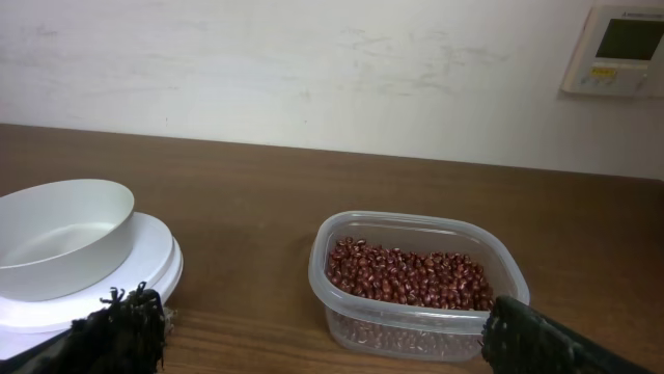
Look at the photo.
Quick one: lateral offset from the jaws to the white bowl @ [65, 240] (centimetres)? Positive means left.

24.3

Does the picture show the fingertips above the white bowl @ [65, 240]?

no

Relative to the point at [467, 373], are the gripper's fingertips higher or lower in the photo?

higher

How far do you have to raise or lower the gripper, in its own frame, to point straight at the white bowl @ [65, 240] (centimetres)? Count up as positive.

-10.1

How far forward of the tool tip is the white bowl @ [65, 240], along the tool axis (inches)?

7.2

